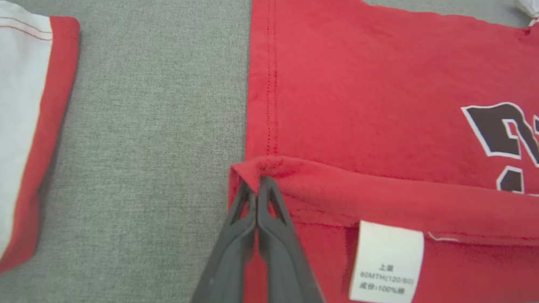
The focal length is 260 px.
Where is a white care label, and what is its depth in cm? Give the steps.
Pixel: (386, 262)
Opposite edges: (355, 260), (420, 270)
Size in the image = √((420 − 355)² + (270 − 260)²) = 66 px
Physical size ≈ 2.5 cm
Distance from the camera = focal length × physical size ÷ size in the image = 260 × 2.5 ÷ 66 = 9.8 cm
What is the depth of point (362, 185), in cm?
11.1
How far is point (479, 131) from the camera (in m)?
0.153
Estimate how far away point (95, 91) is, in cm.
15.0
